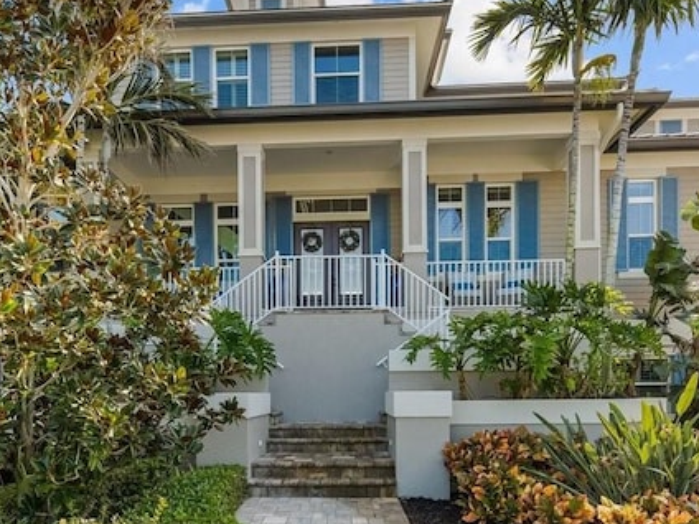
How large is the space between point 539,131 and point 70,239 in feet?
30.1

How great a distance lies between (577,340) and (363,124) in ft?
19.6

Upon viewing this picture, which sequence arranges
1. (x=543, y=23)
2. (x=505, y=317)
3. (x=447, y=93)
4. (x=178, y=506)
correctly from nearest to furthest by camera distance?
(x=178, y=506) < (x=505, y=317) < (x=543, y=23) < (x=447, y=93)

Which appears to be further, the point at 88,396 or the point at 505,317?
the point at 505,317

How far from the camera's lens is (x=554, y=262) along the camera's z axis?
1081cm

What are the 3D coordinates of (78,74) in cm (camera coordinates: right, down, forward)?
(-245, -168, 496)

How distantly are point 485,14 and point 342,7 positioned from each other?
13.0 feet

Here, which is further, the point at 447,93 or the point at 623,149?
the point at 447,93

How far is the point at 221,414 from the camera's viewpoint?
5.59 metres

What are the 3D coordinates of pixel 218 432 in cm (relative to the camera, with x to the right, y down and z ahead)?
(-163, 212, 660)

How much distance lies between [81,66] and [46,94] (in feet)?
1.45

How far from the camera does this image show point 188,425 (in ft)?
19.0

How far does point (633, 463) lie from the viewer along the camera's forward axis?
5.19m

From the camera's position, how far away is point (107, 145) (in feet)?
33.2

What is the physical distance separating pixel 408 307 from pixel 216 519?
19.2ft

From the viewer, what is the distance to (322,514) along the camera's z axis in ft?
19.1

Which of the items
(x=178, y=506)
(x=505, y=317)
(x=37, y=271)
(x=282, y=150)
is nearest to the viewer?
(x=37, y=271)

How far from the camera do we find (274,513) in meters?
5.84

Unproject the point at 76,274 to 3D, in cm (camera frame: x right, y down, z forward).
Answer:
(-226, 11, 444)

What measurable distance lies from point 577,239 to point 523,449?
5.98 meters

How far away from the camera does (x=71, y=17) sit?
4857mm

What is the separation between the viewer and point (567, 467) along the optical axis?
18.4ft

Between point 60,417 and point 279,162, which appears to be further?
point 279,162
